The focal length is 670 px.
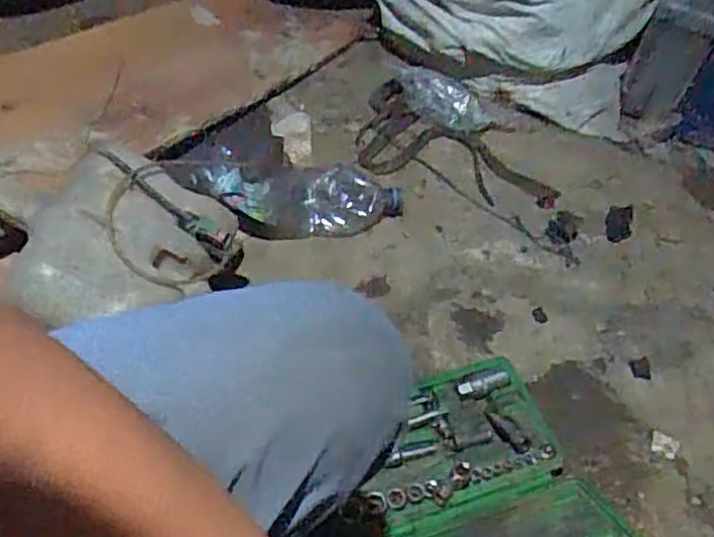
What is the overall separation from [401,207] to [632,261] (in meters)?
0.351

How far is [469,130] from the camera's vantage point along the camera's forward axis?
1.121 metres

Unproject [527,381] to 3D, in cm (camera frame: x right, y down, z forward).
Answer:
(21.3, 14.0, 83.4)

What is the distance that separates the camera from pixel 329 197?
37.71 inches

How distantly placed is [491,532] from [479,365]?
21.1 centimetres

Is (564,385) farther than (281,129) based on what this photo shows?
No

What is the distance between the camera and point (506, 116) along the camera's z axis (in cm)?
116.3

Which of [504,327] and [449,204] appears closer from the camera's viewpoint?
[504,327]

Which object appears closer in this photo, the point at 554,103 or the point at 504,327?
the point at 504,327

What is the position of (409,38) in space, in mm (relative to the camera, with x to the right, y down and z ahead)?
(92, -399, 1161)

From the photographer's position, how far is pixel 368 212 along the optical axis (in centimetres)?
97.0

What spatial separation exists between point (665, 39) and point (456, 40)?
0.389m

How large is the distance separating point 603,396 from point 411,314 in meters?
0.260

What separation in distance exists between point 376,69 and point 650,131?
1.650ft

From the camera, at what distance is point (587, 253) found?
992 mm

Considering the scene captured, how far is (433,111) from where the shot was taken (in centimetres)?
112.3

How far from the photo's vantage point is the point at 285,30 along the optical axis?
1.157m

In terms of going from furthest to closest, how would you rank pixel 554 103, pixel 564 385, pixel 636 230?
pixel 554 103
pixel 636 230
pixel 564 385

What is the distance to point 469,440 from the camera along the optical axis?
744 mm

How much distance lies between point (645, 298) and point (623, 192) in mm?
228

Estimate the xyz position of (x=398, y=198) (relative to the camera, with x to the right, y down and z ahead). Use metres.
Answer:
(0.062, -0.103, 0.983)

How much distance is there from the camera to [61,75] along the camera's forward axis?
0.916m

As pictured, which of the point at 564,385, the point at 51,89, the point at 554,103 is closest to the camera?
the point at 564,385
